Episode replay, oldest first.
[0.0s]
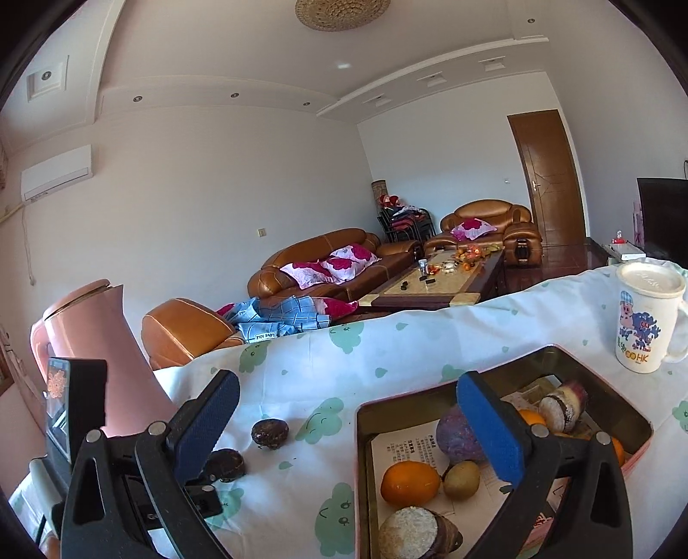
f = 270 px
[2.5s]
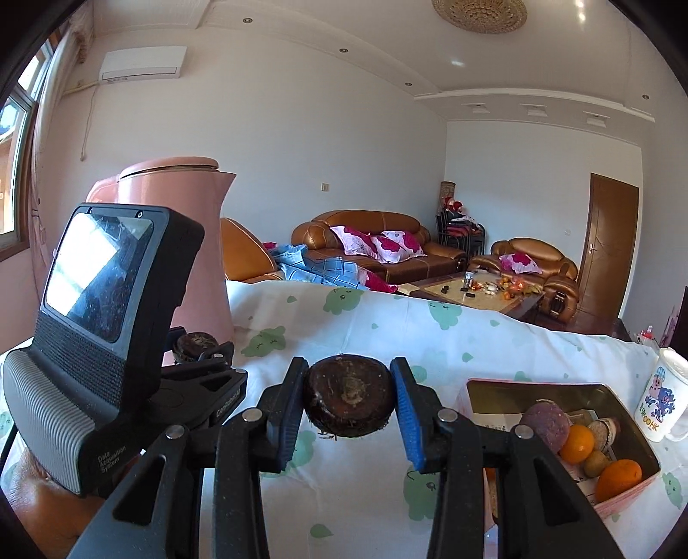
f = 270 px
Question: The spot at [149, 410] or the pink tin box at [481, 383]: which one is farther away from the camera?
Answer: pink tin box at [481, 383]

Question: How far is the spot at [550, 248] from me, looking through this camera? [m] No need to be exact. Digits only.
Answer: 2.9

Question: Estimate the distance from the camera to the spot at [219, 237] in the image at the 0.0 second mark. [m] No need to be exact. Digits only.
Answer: 2.4

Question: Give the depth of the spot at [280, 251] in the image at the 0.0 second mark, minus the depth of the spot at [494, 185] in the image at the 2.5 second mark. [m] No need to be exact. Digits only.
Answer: -0.7

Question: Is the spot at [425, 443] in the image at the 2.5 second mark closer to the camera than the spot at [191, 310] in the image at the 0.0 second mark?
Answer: yes

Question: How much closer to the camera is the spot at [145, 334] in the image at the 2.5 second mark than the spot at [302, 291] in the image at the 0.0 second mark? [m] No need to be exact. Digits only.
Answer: 2.2

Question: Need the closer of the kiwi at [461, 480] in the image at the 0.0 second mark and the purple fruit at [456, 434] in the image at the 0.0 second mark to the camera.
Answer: kiwi

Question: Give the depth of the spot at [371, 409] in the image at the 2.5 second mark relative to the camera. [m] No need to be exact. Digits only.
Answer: 0.1

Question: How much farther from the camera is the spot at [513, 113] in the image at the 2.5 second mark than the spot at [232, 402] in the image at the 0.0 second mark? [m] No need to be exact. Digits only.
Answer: 2.6

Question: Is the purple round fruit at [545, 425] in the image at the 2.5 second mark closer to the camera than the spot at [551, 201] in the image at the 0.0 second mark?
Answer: yes

